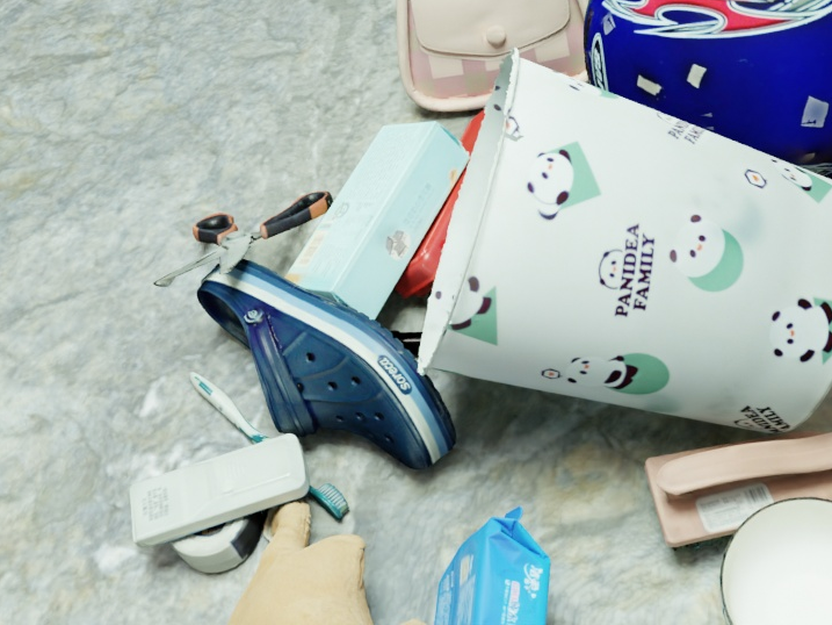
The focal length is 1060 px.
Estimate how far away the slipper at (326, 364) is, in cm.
81.0
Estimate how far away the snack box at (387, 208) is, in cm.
87.1
